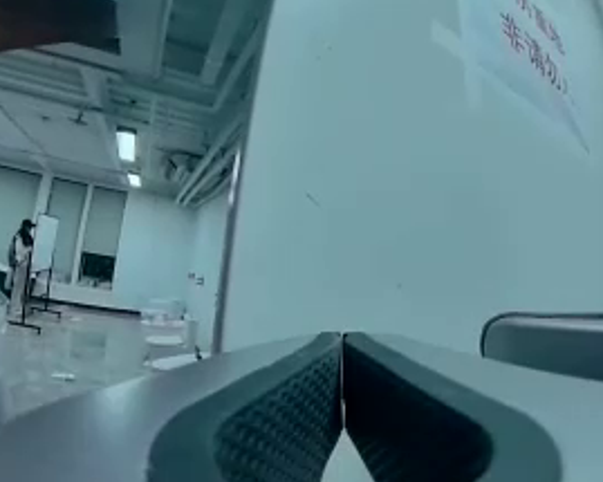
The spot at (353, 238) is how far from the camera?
Estimated at 15.5 cm.
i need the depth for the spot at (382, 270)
Looks like 16.3 cm.
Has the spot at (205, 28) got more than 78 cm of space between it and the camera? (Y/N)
Y
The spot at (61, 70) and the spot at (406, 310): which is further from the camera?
It's the spot at (61, 70).
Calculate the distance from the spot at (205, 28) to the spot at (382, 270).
Around 218.2 cm.
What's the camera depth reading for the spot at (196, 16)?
That's 168.3 cm.
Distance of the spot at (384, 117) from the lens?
Its depth is about 16.5 cm.
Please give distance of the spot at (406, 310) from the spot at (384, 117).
About 10.2 cm.
